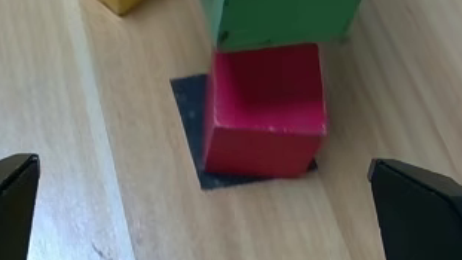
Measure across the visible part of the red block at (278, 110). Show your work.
True size ~ 4.4 cm
Opposite edges: (205, 110), (326, 110)
Apparent size = 326 - 205 = 121 px
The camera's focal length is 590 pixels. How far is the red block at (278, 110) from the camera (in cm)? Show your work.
Distance = focal length * true size / apparent size = 590 * 4.4 / 121 = 21.5 cm
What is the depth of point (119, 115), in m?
0.256
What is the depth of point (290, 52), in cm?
22.5
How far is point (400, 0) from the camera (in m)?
0.291
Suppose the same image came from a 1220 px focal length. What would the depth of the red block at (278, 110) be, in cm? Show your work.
Distance = focal length * true size / apparent size = 1220 * 4.4 / 121 = 44.4 cm
